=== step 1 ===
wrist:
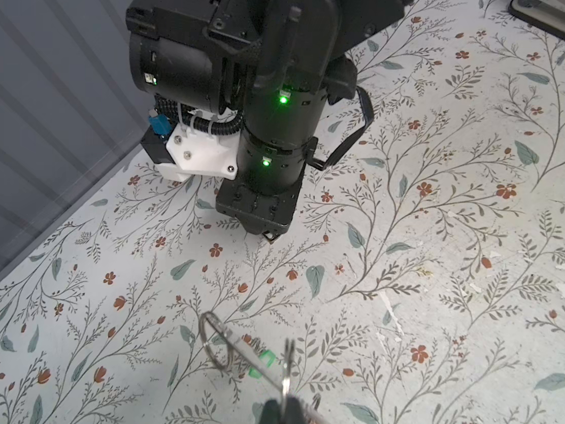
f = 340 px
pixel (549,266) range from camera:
300 mm
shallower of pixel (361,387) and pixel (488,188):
pixel (361,387)
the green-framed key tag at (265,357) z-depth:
321 mm
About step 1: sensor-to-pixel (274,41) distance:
167 mm
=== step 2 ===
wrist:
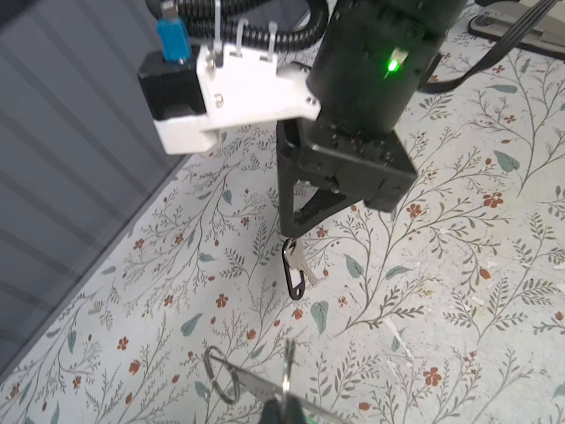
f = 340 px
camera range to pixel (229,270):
430 mm
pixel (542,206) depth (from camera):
331 mm
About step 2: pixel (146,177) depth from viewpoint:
599 mm
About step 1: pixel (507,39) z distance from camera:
452 mm
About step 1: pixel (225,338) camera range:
341 mm
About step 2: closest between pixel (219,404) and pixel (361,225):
pixel (219,404)
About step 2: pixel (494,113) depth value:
412 mm
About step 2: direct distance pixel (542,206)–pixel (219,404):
366 mm
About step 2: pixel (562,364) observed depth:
260 mm
